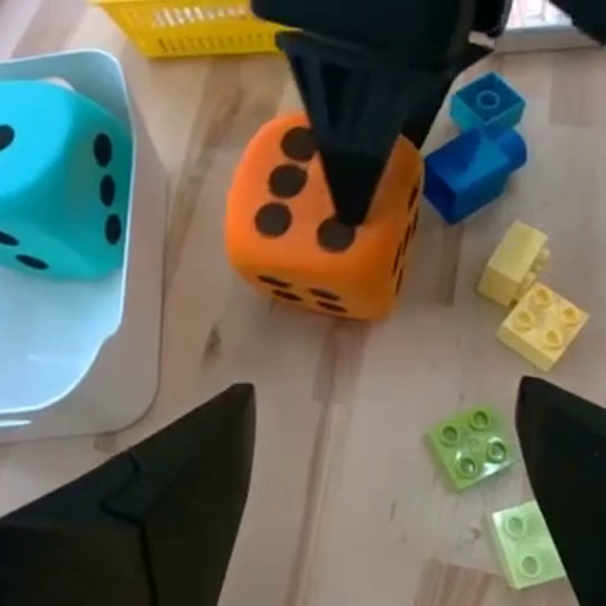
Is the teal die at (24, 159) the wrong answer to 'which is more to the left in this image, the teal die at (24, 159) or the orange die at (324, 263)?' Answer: no
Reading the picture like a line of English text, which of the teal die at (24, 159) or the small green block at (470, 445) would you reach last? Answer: the small green block
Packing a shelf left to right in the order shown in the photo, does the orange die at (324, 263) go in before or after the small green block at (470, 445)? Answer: before
